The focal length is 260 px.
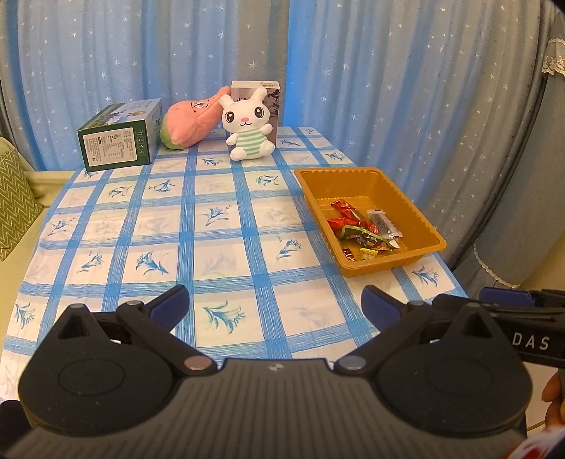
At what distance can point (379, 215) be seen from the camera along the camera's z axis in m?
0.517

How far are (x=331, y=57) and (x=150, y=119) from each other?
0.638m

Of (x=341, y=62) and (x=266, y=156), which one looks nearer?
(x=266, y=156)

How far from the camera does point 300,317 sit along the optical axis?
355mm

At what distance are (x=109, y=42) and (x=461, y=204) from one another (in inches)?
69.20

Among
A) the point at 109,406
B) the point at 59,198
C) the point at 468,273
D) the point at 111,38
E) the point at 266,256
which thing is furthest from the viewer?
the point at 468,273

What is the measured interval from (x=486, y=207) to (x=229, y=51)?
139.0 centimetres

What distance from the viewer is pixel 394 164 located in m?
1.058

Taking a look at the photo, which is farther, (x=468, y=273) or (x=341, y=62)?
(x=468, y=273)

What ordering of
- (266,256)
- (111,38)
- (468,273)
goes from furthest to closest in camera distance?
(468,273) → (111,38) → (266,256)

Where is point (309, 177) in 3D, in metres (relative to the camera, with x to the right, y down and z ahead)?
(0.072, -0.097, 0.552)

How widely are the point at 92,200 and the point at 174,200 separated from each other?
21.4 centimetres

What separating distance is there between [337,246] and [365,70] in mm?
758

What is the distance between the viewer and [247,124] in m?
0.636

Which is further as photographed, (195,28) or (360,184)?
(195,28)

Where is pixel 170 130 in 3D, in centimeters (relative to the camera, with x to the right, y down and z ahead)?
(-29.3, -25.9, 66.2)

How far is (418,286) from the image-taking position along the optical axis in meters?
0.405

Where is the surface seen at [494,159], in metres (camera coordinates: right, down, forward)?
(1.055, -0.307, 0.917)

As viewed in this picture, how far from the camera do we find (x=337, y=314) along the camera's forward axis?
36.2cm

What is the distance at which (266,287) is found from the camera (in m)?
0.393

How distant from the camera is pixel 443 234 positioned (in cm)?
126.0

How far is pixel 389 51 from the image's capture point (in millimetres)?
719

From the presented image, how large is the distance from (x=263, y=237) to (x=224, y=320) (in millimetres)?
181
